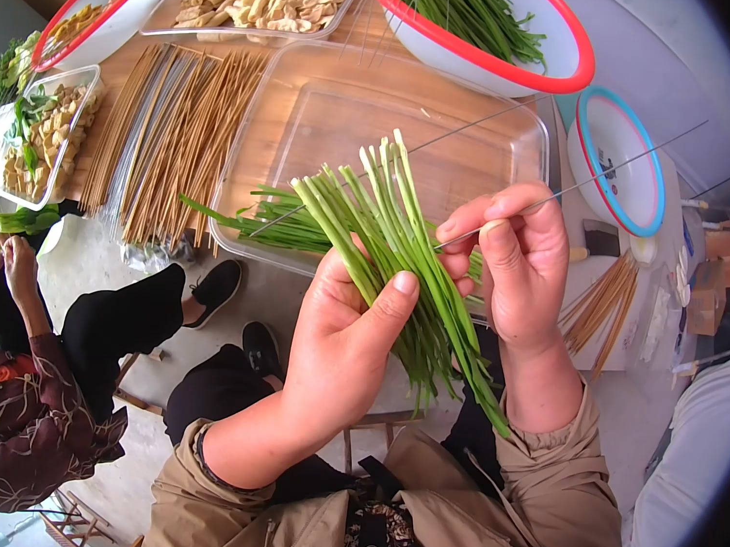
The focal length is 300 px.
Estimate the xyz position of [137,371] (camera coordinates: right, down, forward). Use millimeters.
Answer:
(-727, 339, 727)

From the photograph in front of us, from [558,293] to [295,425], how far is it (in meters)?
0.185

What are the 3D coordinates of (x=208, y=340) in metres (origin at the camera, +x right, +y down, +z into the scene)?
(-0.447, 0.202, 0.765)

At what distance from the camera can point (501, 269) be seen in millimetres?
160

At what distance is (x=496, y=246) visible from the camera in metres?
0.154

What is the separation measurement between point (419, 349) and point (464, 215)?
10.2 centimetres

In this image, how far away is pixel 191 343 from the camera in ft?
2.497

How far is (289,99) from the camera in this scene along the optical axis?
335 millimetres

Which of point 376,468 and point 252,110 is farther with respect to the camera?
point 376,468

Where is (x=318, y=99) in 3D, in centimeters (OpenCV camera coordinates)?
(-5.3, -22.5, 33.6)

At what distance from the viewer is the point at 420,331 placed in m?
0.203

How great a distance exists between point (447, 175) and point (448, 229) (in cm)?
22.6

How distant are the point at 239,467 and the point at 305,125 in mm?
376

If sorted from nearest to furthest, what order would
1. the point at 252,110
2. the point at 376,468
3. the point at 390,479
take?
the point at 252,110 < the point at 390,479 < the point at 376,468

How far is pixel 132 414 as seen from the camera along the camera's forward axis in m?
0.736

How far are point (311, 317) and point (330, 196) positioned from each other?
7.1 cm

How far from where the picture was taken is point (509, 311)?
0.171m

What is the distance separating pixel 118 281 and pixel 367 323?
1.009 meters

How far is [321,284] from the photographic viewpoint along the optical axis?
0.174 m

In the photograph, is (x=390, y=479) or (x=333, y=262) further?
(x=390, y=479)

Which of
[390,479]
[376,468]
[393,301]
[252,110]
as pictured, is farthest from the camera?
[376,468]

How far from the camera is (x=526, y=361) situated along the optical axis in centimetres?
20.7

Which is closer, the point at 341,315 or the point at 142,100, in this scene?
the point at 341,315
